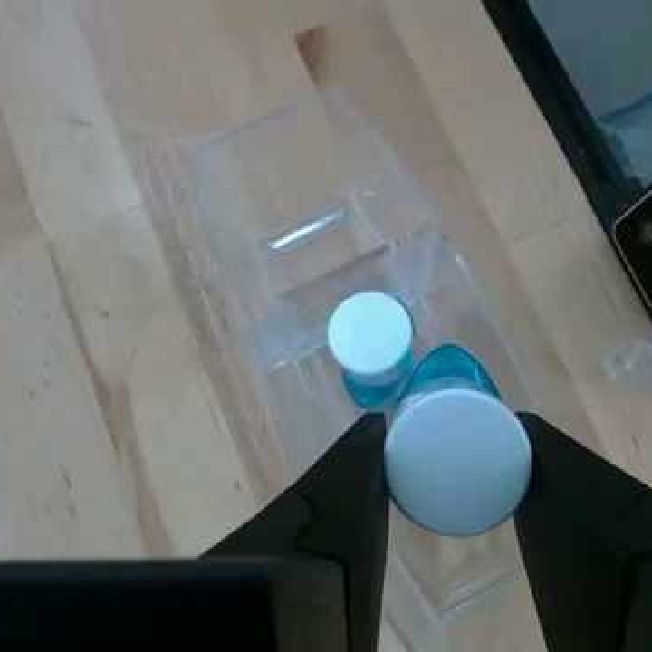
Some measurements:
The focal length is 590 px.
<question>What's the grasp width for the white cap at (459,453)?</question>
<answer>To fit around the white cap at (459,453), the fingers should spread 2.2 cm.</answer>
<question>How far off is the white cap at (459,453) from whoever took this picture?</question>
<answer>The range from the camera to the white cap at (459,453) is 8.7 cm.</answer>
